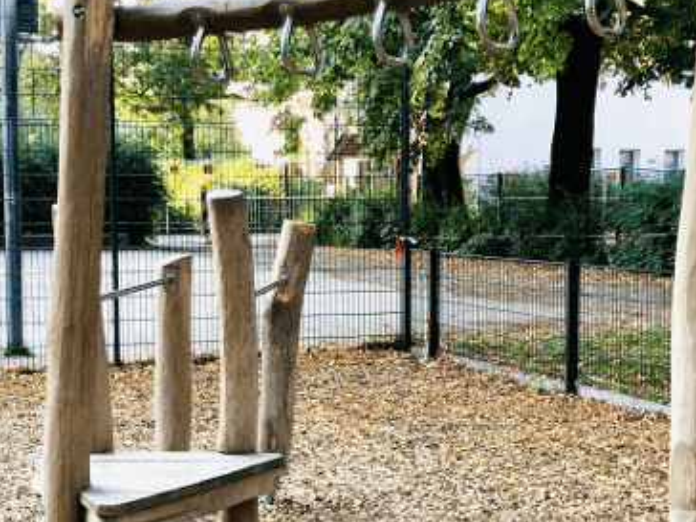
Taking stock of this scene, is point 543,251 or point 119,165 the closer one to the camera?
point 119,165

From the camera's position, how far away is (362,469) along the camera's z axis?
6.93 metres

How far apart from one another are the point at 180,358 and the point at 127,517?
117 centimetres

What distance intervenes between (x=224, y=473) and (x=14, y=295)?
6754 millimetres

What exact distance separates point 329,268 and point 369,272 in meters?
0.41

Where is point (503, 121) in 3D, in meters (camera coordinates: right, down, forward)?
(4.64, -4.14, 38.10)

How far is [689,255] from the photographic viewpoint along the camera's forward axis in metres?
2.92

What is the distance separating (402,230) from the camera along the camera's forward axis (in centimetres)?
1116

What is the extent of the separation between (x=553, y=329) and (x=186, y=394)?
5.39 m

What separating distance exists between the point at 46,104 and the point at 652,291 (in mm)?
5364

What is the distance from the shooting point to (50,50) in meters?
10.9

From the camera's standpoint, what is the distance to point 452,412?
28.2 ft

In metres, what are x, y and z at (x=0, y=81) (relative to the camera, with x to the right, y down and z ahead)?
(-2.90, -1.50, 10.83)

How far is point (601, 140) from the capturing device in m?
38.5

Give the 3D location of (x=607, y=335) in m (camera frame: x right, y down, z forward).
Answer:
(1.83, 0.53, 8.99)

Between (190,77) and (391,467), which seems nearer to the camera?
(391,467)

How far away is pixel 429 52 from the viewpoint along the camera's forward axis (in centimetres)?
1051

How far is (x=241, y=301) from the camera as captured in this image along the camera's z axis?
16.3 feet

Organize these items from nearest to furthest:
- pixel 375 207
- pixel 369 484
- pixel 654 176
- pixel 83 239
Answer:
pixel 83 239 → pixel 369 484 → pixel 375 207 → pixel 654 176

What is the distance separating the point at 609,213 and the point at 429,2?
57.6ft

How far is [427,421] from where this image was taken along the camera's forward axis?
325 inches

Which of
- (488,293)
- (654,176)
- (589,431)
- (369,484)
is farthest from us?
(654,176)

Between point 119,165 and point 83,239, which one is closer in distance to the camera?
point 83,239
